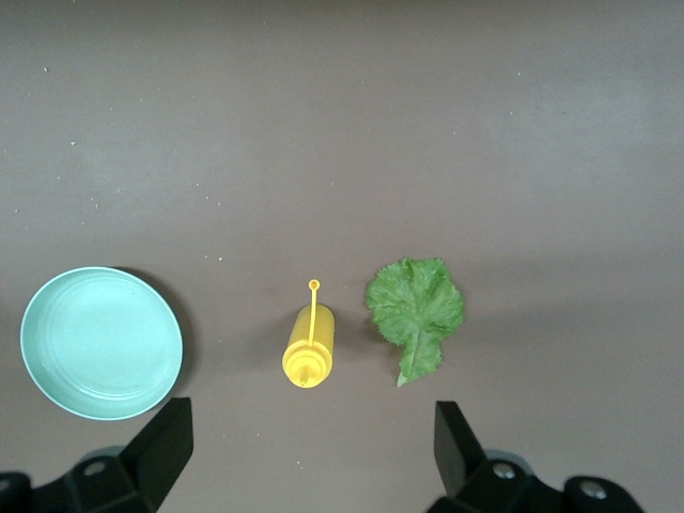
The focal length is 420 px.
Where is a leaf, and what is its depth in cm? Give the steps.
Position in the image: (414, 299)
Edge pixels: (398, 261), (439, 364)
Span in the image = sqrt((439 - 398)^2 + (364 - 261)^2) = 111 px
Physical span ≈ 14.5 cm
Depth = focal length * physical span / span in the image = 420 * 14.5 / 111 = 54.9 cm
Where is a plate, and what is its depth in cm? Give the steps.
Position in the image: (100, 336)
Edge pixels: (20, 343), (182, 343)
Span in the image = 182 - 20 = 162 px
Physical span ≈ 19.7 cm
Depth = focal length * physical span / span in the image = 420 * 19.7 / 162 = 51.1 cm
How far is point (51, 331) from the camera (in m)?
0.521
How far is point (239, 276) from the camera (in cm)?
52.3
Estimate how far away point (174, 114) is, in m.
0.494
